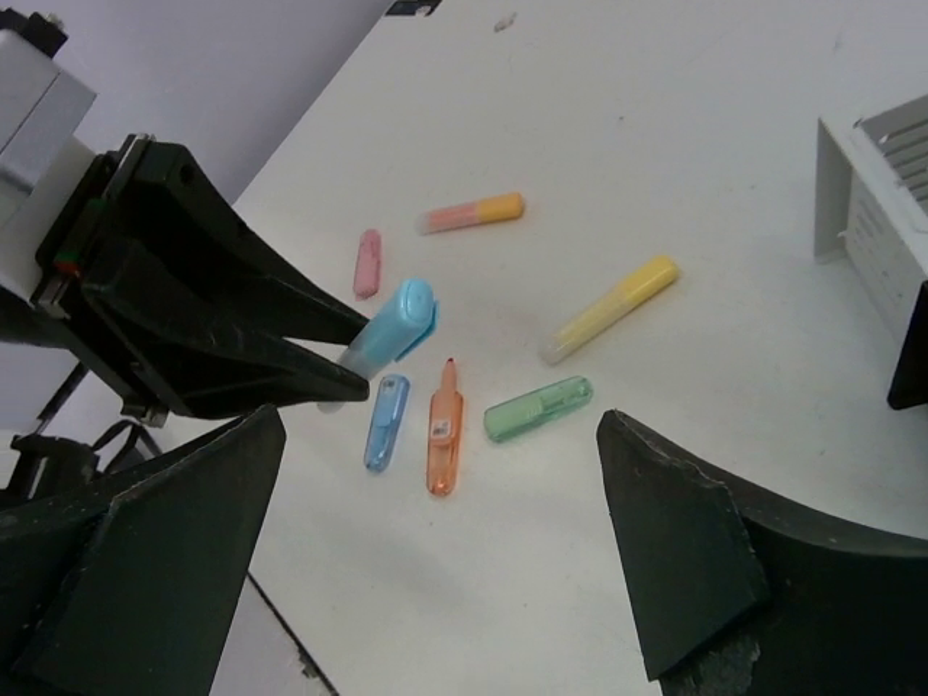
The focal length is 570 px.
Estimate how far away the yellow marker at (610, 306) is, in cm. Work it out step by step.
Actual size ≈ 12.1 cm
Opposite edges: (541, 356), (673, 262)
Size in pixels = √((673 - 541)² + (356 - 262)²) = 162 px
Distance = focal length · actual size / size in pixels = 570 · 12.1 / 162 = 42.6 cm
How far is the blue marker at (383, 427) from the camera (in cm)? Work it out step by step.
Actual size ≈ 8.5 cm
Opposite edges: (372, 469), (398, 374)
Size in pixels = √((398 - 372)² + (469 - 374)²) = 98 px
Distance = focal length · actual size / size in pixels = 570 · 8.5 / 98 = 49.4 cm
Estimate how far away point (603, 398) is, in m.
0.414
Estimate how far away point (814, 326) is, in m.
0.367
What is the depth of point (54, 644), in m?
0.067
